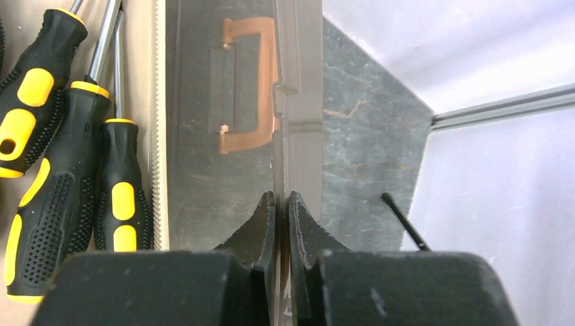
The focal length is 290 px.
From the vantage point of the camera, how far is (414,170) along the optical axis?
61.7 centimetres

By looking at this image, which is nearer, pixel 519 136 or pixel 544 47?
pixel 544 47

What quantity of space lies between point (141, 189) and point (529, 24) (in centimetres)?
54.5

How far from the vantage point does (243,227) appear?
0.096 m

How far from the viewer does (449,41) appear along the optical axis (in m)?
0.491

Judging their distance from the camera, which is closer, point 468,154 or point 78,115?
point 78,115

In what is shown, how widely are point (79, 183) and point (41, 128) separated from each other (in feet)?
0.099

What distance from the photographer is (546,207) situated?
0.461 metres

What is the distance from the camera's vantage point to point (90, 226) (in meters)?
0.142

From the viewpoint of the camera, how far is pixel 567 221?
433 mm

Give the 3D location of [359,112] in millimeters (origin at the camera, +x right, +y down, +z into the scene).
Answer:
(137, -98, 552)

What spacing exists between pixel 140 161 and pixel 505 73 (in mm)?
600

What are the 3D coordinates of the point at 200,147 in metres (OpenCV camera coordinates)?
(-0.074, -0.014, 0.253)

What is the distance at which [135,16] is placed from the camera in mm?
177

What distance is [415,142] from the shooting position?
62.4 cm

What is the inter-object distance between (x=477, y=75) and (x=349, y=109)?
243 mm

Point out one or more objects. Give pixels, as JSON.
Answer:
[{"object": "clear lid", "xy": [224, 102]}]
